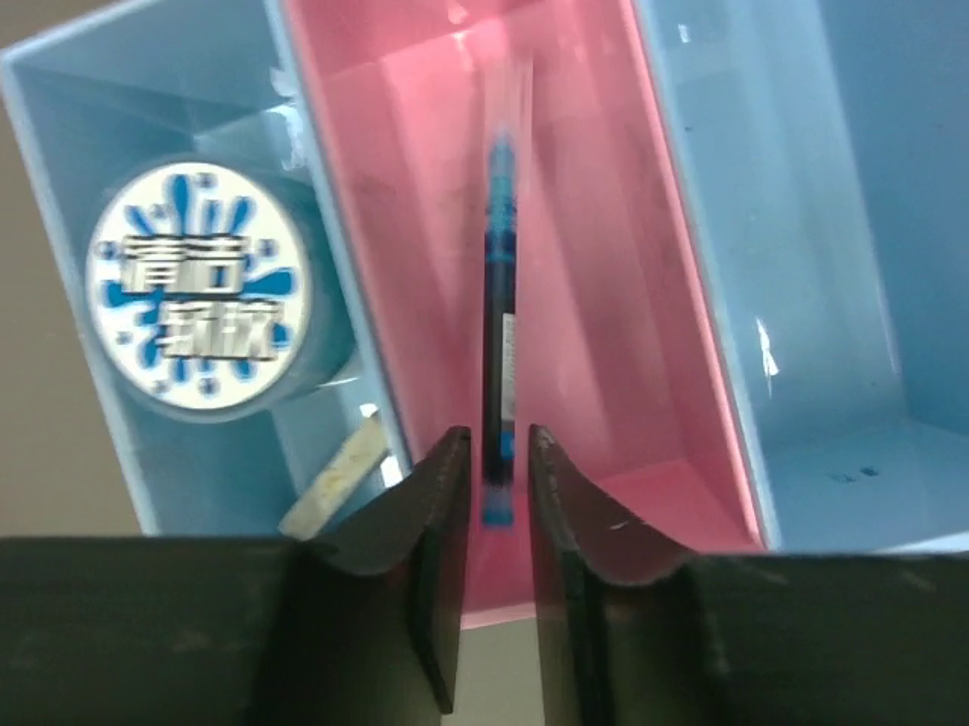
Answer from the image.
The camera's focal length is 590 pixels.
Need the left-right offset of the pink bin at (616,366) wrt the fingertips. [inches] Lining my fingers up with the pink bin at (616,366) takes a sideways move of 1.6 inches right.
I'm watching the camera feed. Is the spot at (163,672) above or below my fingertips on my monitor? In the shot, the spot at (163,672) is below the fingertips.
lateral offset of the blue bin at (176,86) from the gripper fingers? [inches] The left/right gap between the gripper fingers and the blue bin at (176,86) measures 3.7 inches left.
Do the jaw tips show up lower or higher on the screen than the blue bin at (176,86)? In the picture, the jaw tips appear lower than the blue bin at (176,86).
